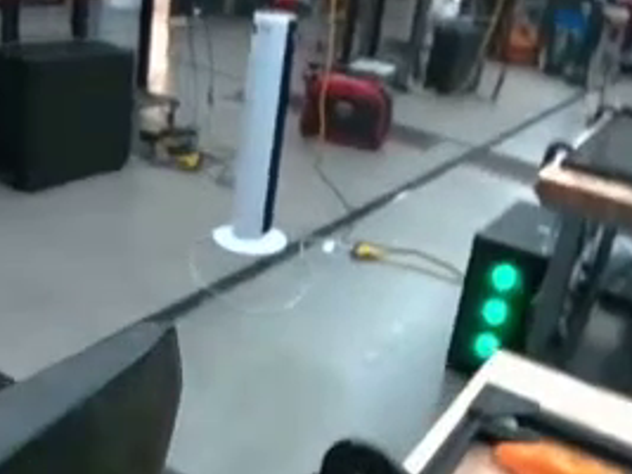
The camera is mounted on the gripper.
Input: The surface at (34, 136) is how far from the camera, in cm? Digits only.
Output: 328.5
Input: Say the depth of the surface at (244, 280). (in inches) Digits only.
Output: 113.2
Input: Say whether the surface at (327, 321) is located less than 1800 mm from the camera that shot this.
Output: no
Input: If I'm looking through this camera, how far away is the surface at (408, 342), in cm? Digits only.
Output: 260.4
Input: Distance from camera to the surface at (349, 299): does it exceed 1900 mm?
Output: yes
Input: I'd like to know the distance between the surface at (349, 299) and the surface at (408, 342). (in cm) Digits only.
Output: 32.5
